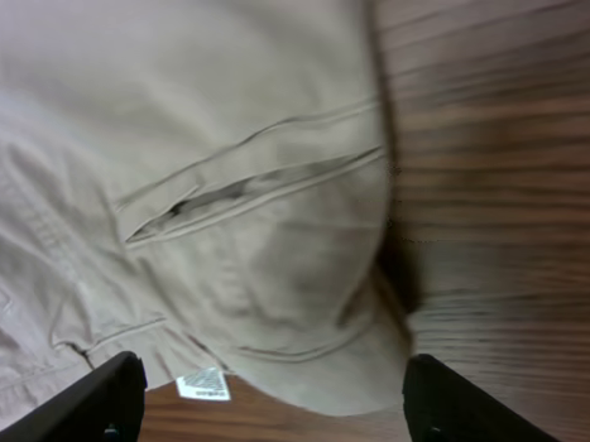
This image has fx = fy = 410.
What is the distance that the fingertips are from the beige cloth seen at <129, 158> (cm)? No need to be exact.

15cm

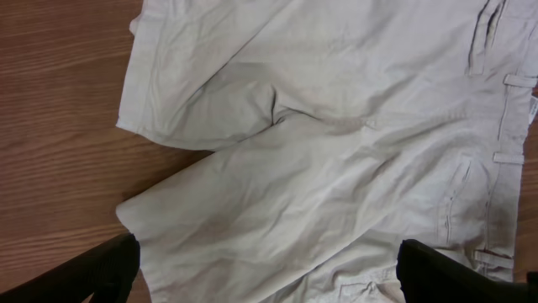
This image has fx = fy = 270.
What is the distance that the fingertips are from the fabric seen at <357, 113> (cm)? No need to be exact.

31cm

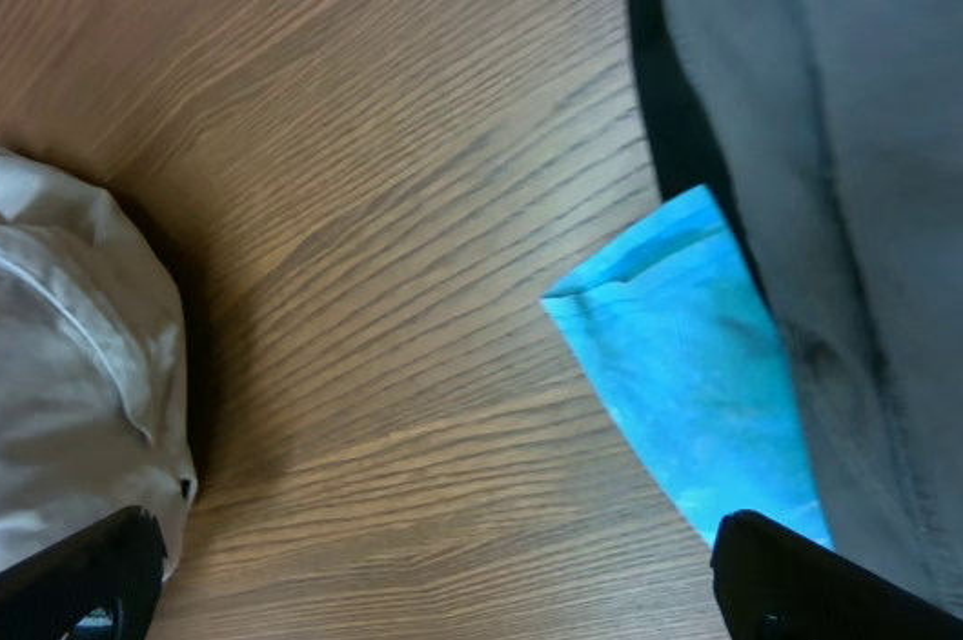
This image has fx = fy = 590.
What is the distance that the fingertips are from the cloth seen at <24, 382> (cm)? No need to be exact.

25cm

